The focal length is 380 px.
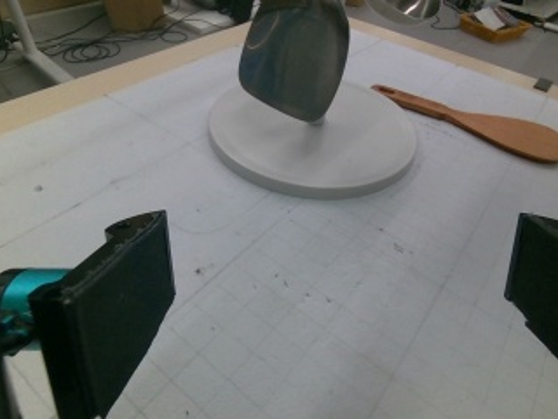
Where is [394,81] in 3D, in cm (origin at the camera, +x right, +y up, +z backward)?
(15.1, 16.6, -48.2)

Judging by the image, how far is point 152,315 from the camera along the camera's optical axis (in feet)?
0.28

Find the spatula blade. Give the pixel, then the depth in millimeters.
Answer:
(295,56), 278 millimeters

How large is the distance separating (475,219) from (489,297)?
0.08 m

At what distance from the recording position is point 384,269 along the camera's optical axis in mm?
266

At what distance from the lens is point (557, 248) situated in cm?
7.4

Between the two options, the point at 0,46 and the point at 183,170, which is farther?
the point at 0,46

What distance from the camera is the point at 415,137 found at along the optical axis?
37.2 centimetres

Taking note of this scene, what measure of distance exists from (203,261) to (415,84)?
0.37 metres

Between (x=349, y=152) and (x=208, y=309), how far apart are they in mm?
191

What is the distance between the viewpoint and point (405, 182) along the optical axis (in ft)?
1.11

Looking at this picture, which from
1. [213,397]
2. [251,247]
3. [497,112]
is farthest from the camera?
[497,112]

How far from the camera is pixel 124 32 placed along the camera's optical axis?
6.523 feet

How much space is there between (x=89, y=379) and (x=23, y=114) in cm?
41.3

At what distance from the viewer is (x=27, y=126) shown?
36.5 centimetres

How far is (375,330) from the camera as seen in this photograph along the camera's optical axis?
0.23 metres

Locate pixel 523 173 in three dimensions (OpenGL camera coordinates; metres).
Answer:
(0.242, 0.035, -0.357)
